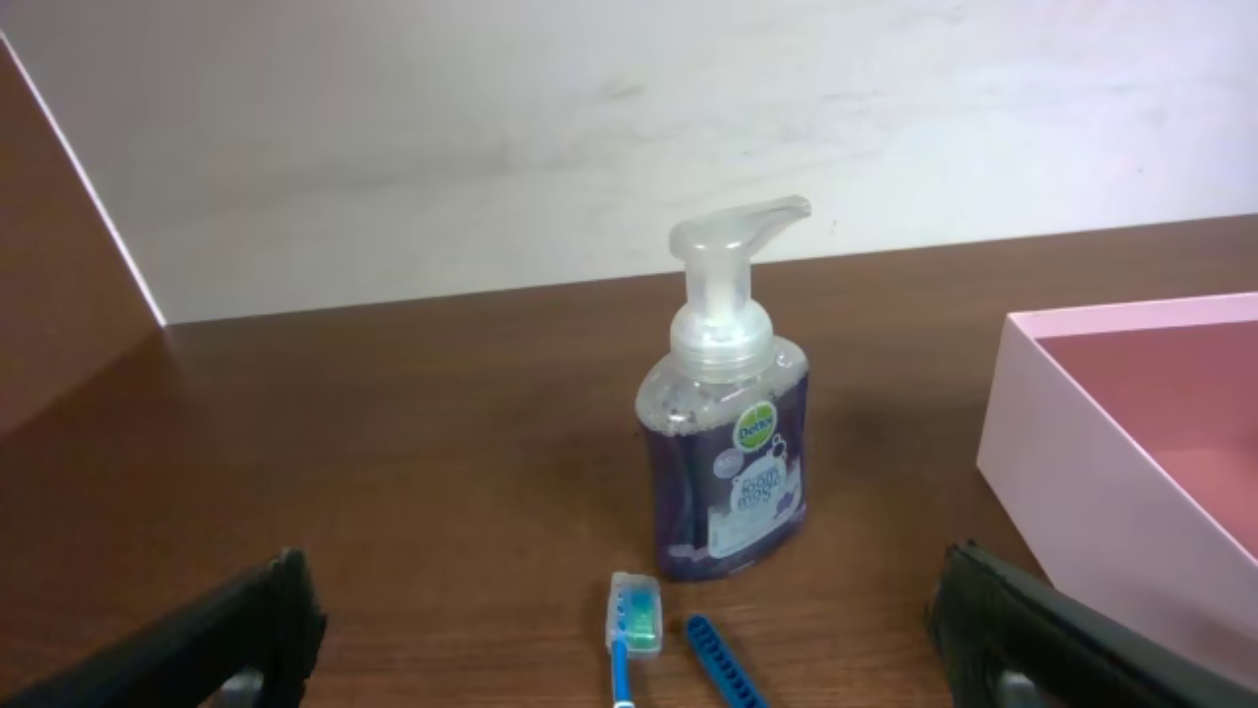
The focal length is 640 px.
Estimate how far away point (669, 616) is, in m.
0.289
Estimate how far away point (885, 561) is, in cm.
30.0
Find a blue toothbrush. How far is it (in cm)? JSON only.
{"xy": [635, 610], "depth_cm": 27.8}
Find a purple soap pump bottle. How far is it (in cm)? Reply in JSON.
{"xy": [722, 390], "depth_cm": 25.5}
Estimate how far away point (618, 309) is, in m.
0.576
